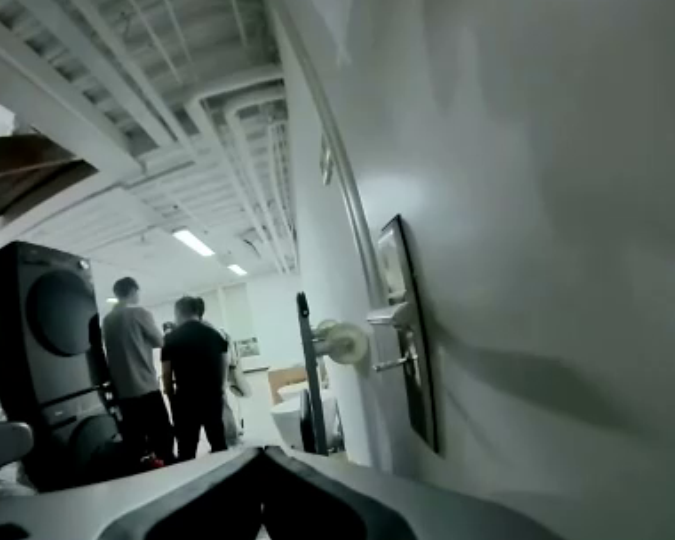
Q: What is the range offset of point (x=178, y=270) behind point (x=260, y=414)? No need to be exact.
A: About 0.51 m
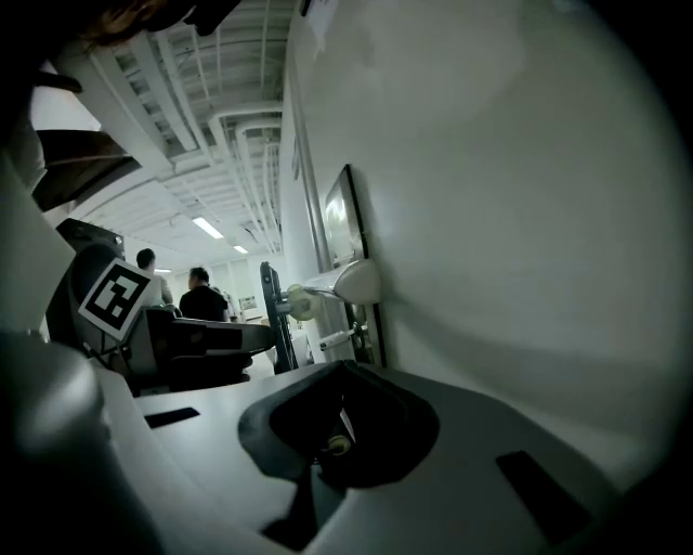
Q: What is the range offset of point (x=214, y=154) behind point (x=404, y=164)? No need to be exact.
A: About 0.92 m
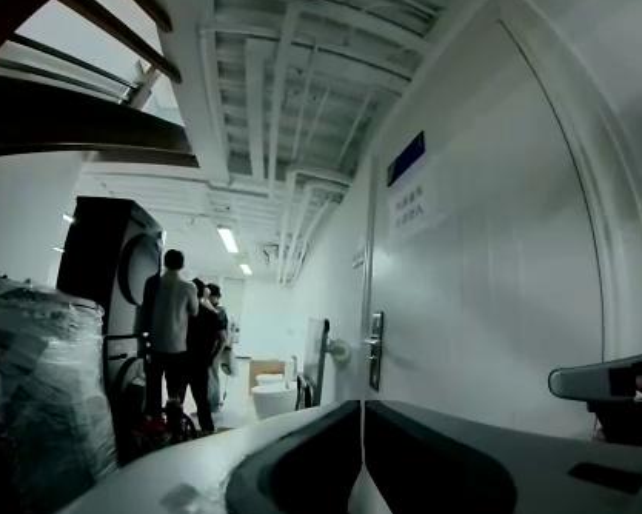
Q: What is the range offset of point (x=239, y=388) behind point (x=297, y=146)? No need to be exact.
A: About 1.76 m
